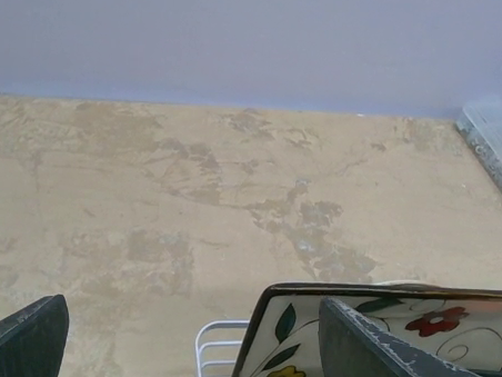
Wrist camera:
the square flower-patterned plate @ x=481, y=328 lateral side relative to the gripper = right
